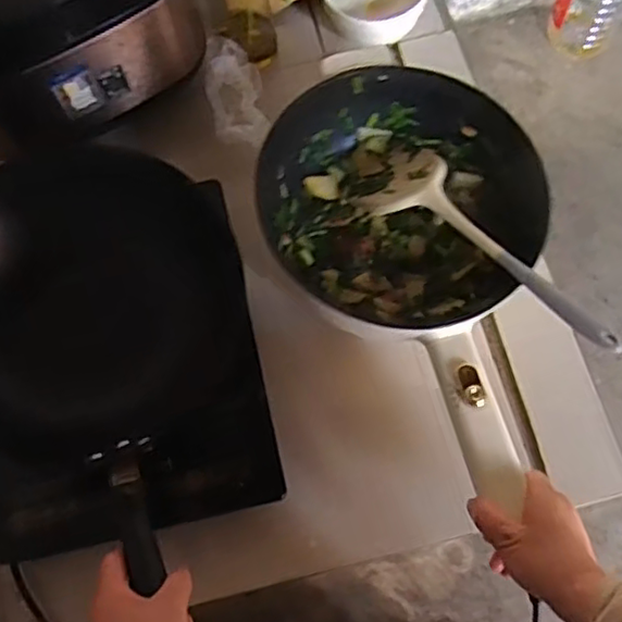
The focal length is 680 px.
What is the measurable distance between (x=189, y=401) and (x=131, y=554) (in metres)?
0.156

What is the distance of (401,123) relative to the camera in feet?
2.428

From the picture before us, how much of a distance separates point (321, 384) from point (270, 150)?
0.796 feet

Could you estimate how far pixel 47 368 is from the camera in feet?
2.018

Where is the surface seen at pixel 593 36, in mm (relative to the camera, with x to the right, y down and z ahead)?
(665, -644, 1641)

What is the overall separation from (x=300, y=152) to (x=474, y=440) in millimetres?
349

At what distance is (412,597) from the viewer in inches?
47.53

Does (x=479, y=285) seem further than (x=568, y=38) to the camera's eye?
No

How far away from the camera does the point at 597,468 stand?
2.206 feet

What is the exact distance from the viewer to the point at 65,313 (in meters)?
0.624

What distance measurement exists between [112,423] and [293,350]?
20.0 centimetres

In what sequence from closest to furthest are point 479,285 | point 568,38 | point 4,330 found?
point 4,330 → point 479,285 → point 568,38

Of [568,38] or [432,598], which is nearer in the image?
[432,598]

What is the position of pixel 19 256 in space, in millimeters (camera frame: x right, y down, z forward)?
(-260, -48, 611)

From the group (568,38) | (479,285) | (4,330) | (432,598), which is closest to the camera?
(4,330)

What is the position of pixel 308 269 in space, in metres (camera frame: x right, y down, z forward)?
(-0.003, -0.041, 0.681)

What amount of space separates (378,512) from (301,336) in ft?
0.657

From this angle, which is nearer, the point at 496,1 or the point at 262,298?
the point at 262,298

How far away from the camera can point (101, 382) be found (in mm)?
631

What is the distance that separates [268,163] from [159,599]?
40.9cm

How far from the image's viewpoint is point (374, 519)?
667 millimetres

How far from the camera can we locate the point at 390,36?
83.5 centimetres

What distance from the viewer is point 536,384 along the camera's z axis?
0.711 metres
